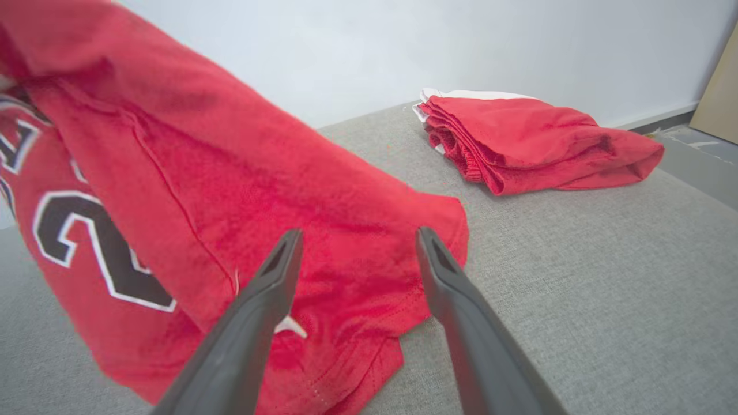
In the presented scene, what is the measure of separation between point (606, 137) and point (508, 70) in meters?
0.500

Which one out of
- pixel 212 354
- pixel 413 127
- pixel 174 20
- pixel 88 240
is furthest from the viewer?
pixel 174 20

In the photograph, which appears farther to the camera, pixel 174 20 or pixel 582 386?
pixel 174 20

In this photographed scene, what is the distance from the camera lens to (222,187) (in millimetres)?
166

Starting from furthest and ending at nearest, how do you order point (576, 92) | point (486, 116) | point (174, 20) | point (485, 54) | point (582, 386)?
point (576, 92) → point (485, 54) → point (174, 20) → point (486, 116) → point (582, 386)

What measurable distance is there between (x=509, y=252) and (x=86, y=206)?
0.261 m

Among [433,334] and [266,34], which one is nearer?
[433,334]

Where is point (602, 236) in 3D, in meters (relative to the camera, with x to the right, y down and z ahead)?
(0.161, 0.006, 0.190)

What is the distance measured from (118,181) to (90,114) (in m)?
0.040

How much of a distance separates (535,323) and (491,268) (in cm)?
4.1

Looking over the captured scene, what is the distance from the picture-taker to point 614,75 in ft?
2.151

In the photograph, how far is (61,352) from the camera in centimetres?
18.7

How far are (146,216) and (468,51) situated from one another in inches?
24.94

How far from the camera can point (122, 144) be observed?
0.495 feet

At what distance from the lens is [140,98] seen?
0.484 feet

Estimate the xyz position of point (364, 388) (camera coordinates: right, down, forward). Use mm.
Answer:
(-3, 86, 149)

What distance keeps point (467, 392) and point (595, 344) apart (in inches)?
4.97

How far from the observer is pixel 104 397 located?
162mm

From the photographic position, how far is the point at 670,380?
0.414ft

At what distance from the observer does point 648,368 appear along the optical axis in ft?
0.431

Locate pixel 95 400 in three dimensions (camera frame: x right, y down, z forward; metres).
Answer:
(-0.169, 0.107, 0.162)

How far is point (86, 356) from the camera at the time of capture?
18.2cm
